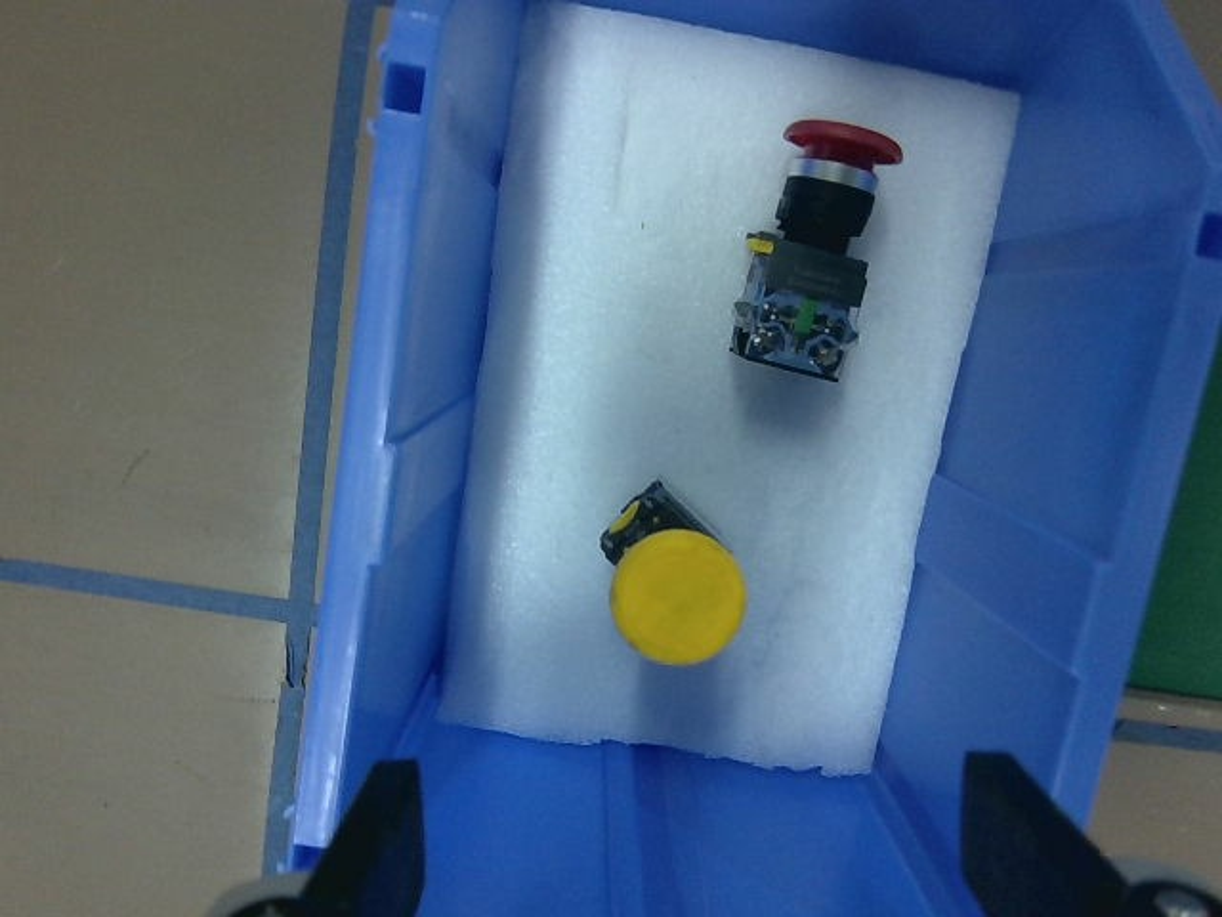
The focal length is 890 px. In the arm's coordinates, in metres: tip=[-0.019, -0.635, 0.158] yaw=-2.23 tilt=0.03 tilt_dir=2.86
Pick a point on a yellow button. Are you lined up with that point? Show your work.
Yellow button: pixel (676, 600)
Going straight down, the gripper lands at: (659, 624)
Gap right in the picture ≈ 0.005 m
Gap up in the picture ≈ 0.006 m
Picture right, in the arm's axes = (cos(yaw), sin(yaw)) = (cos(-2.23), sin(-2.23)) = (-0.612, -0.790)
Picture up, in the arm's axes = (-sin(yaw), cos(yaw)) = (0.790, -0.612)
Move = gap right × picture right + gap up × picture up = 0.005 × (-0.612, -0.790) + 0.006 × (0.790, -0.612) = (0.002, -0.008) m
Target = tip + move = (-0.019, -0.635) + (0.002, -0.008) = (-0.017, -0.643) m
Distance to move = √(0.002² + (-0.008)²) = 0.008 m
Lined up (within 0.02 m)? 0.008 < 0.02, so yes
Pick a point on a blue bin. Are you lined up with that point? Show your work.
Blue bin: pixel (382, 478)
Going straight down, the gripper lands at: (659, 624)
Gap right in the picture ≈ -0.068 m
Gap up in the picture ≈ 0.046 m
Picture right, in the arm's axes = (cos(yaw), sin(yaw)) = (cos(-2.23), sin(-2.23)) = (-0.612, -0.790)
Picture up, in the arm's axes = (-sin(yaw), cos(yaw)) = (0.790, -0.612)
Move = gap right × picture right + gap up × picture up = -0.068 × (-0.612, -0.790) + 0.046 × (0.790, -0.612) = (0.078, 0.026) m
Target = tip + move = (-0.019, -0.635) + (0.078, 0.026) = (0.059, -0.609) m
Distance to move = √(0.078² + 0.026²) = 0.082 m
Lined up (within 0.02 m)? 0.082 ≥ 0.02, so no
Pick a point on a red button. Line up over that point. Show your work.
Red button: pixel (818, 249)
Going straight down, the gripper lands at: (659, 624)
Gap right in the picture ≈ 0.054 m
Gap up in the picture ≈ 0.105 m
Picture right, in the arm's axes = (cos(yaw), sin(yaw)) = (cos(-2.23), sin(-2.23)) = (-0.612, -0.790)
Picture up, in the arm's axes = (-sin(yaw), cos(yaw)) = (0.790, -0.612)
Move = gap right × picture right + gap up × picture up = 0.054 × (-0.612, -0.790) + 0.105 × (0.790, -0.612) = (0.050, -0.107) m
Target = tip + move = (-0.019, -0.635) + (0.050, -0.107) = (0.031, -0.742) m
Distance to move = √(0.050² + (-0.107)²) = 0.118 m
Already lined up (within 0.02 m)? 0.118 ≥ 0.02, so no
